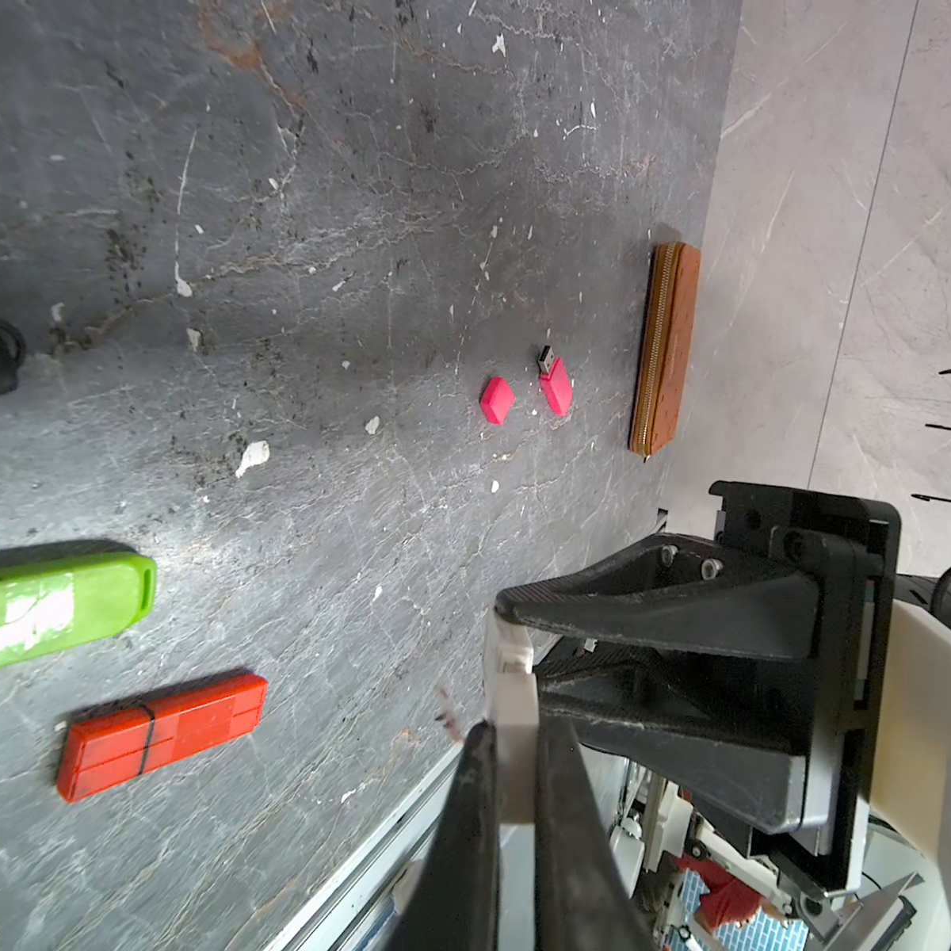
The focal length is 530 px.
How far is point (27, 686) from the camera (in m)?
0.13
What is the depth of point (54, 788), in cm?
13.6
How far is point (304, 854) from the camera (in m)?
0.23
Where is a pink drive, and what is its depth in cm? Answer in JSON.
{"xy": [557, 383], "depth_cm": 34.4}
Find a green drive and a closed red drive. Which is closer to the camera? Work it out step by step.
Green drive: pixel (25, 613), depth ≈ 11.6 cm
Closed red drive: pixel (161, 733), depth ≈ 15.0 cm
Compare the depths: 11.6 < 15.0
Closer to the camera: green drive
